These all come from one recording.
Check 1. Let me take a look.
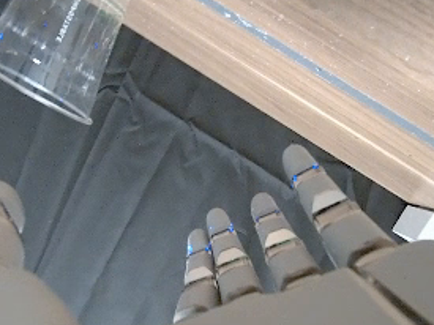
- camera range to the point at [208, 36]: 366 mm
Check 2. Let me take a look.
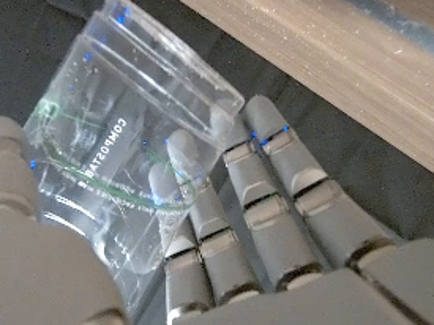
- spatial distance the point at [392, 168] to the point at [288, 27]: 214 mm
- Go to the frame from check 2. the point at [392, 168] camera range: 408 mm
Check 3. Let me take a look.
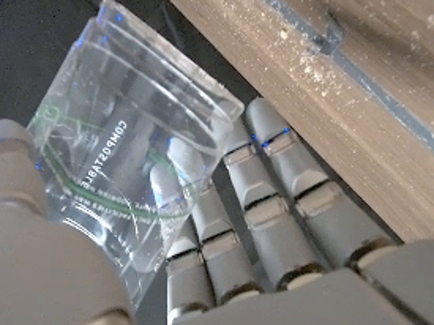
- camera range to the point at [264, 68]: 395 mm
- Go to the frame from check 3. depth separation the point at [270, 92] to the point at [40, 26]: 275 mm
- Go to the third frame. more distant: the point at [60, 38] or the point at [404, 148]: the point at [60, 38]
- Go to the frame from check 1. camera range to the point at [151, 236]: 553 mm
